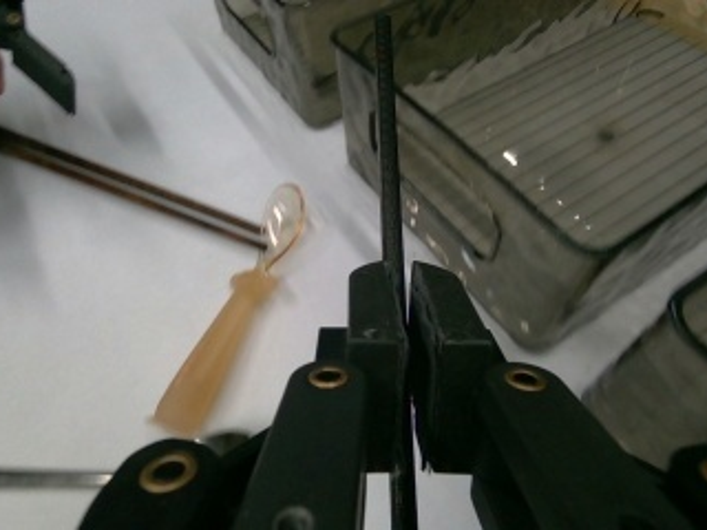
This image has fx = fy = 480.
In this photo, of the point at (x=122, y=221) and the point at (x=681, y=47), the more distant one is the point at (x=681, y=47).
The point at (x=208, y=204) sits 26.7 cm from the camera.
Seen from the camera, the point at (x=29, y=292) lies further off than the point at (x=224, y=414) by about 4.3 cm.
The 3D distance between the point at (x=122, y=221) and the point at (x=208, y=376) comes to 11.8 cm.
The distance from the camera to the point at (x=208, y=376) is 19.7 cm.
